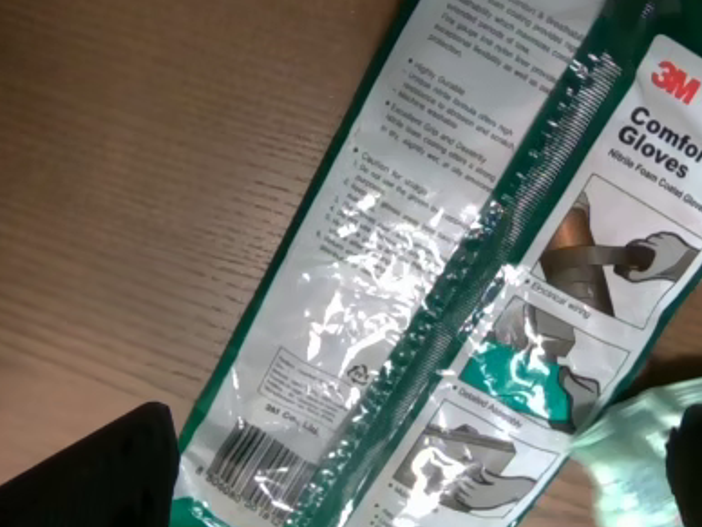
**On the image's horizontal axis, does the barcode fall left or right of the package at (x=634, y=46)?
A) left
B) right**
A

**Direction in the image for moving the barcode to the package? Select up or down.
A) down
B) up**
B

